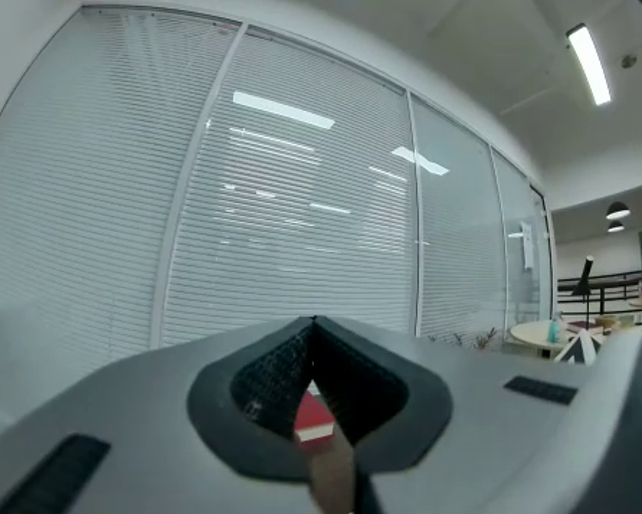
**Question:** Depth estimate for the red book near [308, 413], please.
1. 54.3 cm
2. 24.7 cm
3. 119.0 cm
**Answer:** 1. 54.3 cm

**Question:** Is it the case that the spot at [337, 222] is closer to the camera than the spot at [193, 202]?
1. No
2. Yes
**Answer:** 1. No

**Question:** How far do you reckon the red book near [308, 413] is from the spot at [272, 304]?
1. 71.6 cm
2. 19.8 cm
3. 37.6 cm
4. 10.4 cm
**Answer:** 3. 37.6 cm

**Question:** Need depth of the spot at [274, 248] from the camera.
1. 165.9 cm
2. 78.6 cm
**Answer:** 2. 78.6 cm

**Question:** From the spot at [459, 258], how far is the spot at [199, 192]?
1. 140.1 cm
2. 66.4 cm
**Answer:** 1. 140.1 cm

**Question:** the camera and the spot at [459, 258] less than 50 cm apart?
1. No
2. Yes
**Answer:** 1. No

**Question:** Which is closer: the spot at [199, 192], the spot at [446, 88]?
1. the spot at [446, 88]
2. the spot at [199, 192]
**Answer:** 2. the spot at [199, 192]

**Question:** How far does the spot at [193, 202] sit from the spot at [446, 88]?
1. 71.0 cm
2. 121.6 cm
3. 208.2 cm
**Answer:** 3. 208.2 cm

